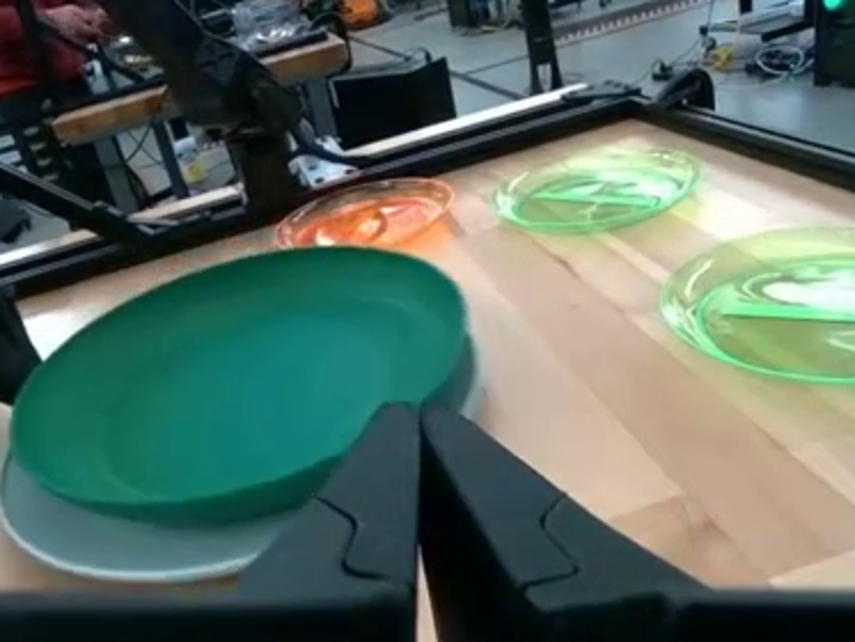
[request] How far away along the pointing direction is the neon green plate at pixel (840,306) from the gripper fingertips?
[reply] 10.7 in.
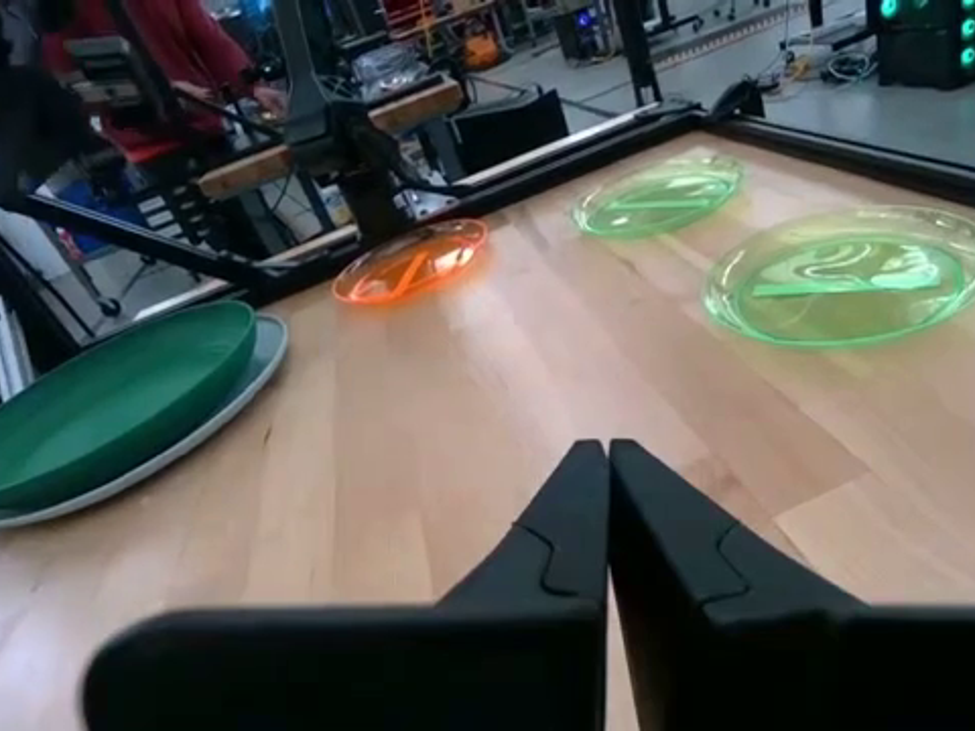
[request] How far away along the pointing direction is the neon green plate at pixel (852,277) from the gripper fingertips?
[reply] 11.8 in.
